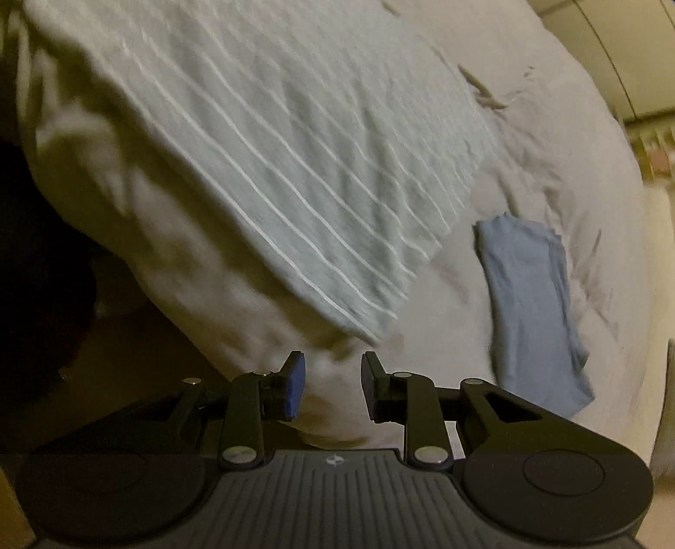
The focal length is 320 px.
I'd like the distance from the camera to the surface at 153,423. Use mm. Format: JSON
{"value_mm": 60}

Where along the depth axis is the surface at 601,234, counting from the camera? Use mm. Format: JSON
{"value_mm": 406}

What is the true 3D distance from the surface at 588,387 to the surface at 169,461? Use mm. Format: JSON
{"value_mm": 478}

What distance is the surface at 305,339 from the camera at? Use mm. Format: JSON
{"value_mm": 163}

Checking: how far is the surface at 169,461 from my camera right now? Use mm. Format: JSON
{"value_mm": 49}

